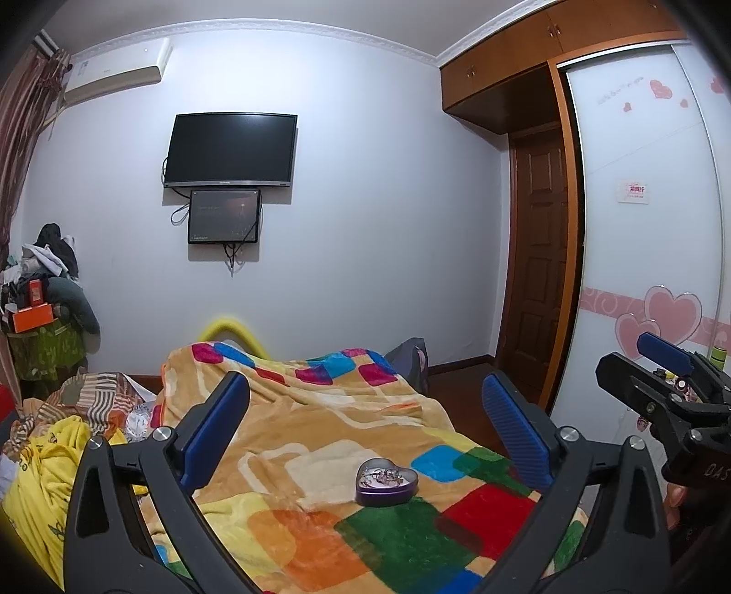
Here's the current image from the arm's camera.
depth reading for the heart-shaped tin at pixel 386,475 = 0.4 m.
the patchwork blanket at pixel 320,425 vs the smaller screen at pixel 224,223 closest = The patchwork blanket.
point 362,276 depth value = 1.7 m.
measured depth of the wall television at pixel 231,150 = 1.2 m.
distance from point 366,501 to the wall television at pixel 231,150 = 1.6 m.
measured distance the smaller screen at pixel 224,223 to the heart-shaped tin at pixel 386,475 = 1.4 m.
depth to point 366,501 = 0.3 m.
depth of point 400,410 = 0.7 m.
